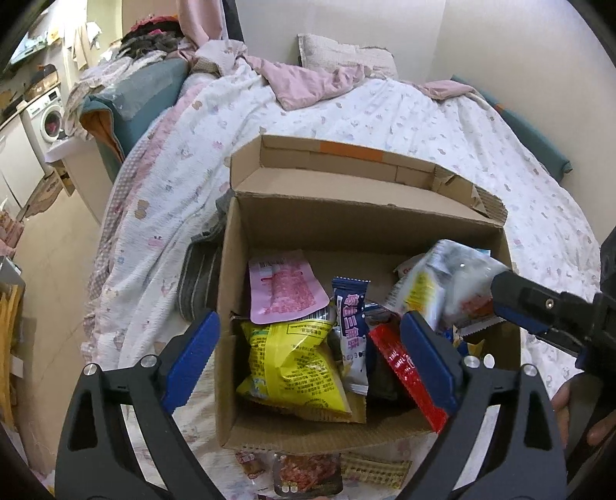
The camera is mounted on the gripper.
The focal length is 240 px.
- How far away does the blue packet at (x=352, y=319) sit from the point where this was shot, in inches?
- 6.1 inches
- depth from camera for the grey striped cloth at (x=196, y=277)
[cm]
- 23.0 centimeters
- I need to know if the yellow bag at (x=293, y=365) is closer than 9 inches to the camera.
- Yes
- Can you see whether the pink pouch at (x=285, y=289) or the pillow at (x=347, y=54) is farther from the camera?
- The pillow
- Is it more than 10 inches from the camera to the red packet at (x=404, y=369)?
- No
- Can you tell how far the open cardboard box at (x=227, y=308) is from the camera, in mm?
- 151 millimeters
